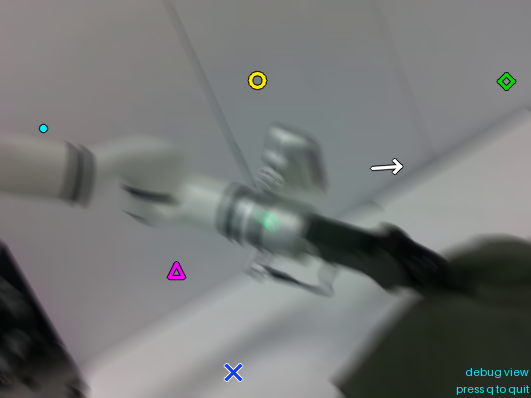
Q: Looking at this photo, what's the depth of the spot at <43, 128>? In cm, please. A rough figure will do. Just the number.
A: 78
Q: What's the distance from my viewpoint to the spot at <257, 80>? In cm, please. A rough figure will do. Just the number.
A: 90
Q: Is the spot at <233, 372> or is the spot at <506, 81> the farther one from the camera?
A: spot at <506, 81>
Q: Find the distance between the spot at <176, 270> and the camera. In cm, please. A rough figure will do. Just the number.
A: 87
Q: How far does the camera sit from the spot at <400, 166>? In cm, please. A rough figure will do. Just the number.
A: 102
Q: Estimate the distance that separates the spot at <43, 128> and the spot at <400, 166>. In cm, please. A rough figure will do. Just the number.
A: 66
